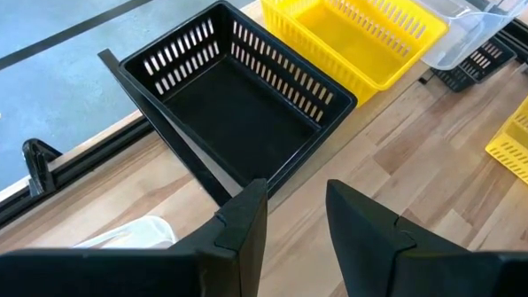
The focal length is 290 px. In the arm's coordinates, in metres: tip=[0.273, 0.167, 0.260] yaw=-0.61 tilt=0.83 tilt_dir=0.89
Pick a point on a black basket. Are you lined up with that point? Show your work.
Black basket: at (229, 97)
Where the gripper would land, going straight down: (266, 262)
Error right in the picture: about -0.046 m
Error up in the picture: about 0.136 m
Picture right, in the arm's axes = (cos(yaw), sin(yaw)) = (cos(-0.61), sin(-0.61)) = (0.820, -0.573)
Picture up, in the arm's axes = (-sin(yaw), cos(yaw)) = (0.573, 0.820)
Move = error right * picture right + error up * picture up = -0.046 * (0.820, -0.573) + 0.136 * (0.573, 0.820) = (0.040, 0.138) m
New position = tip + move = (0.273, 0.167) + (0.040, 0.138) = (0.313, 0.305) m
Length of the move = sqrt(0.040^2 + 0.138^2) = 0.144 m
Lined up (within 0.02 m)? 0.144 >= 0.02, so no
